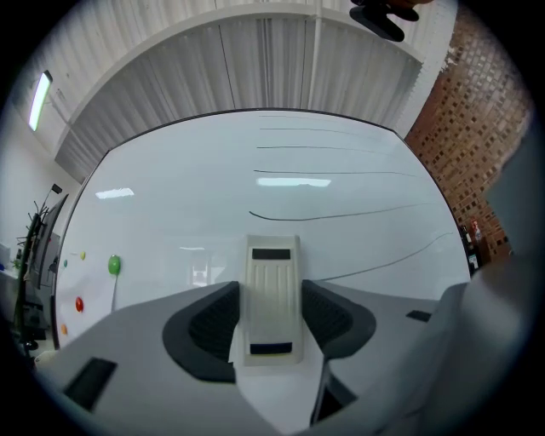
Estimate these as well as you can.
**depth from camera for the eraser
Use m.**
0.103

